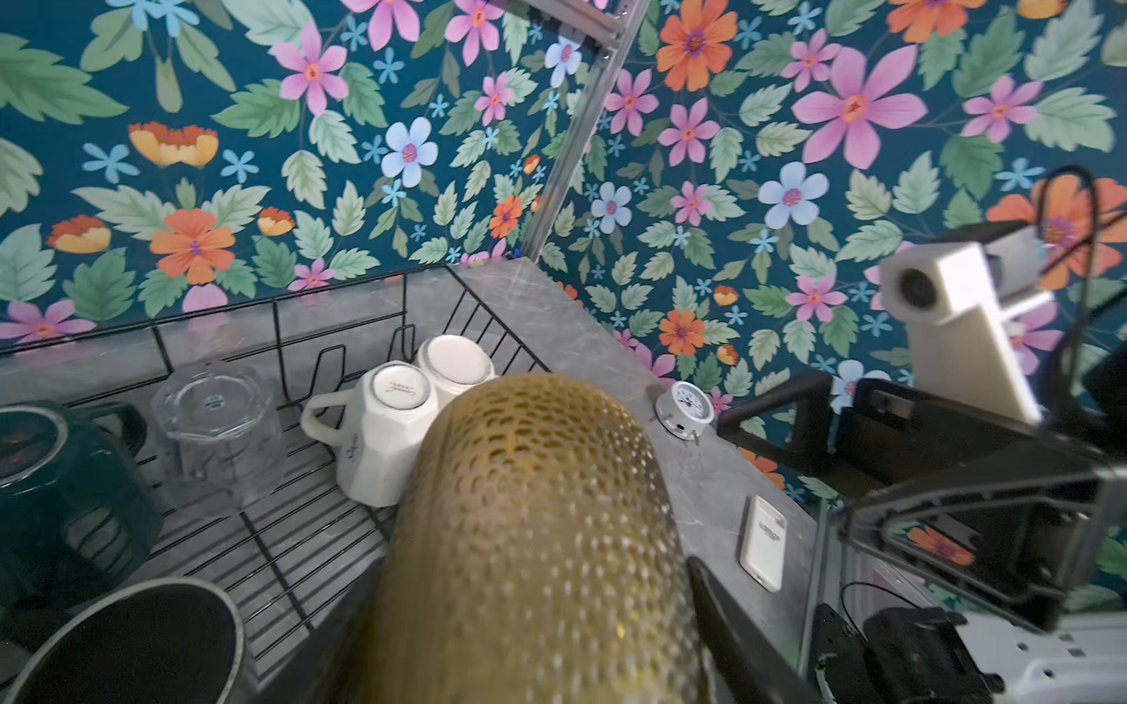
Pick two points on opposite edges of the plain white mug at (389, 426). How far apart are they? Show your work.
Real size: about 10.7 cm
Edges: (336, 462), (437, 396)
Size in pixels = sqrt((437 - 336)^2 + (462 - 396)^2) = 121 px
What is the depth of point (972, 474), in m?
0.149
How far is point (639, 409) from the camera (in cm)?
65.7
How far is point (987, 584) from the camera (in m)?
0.152
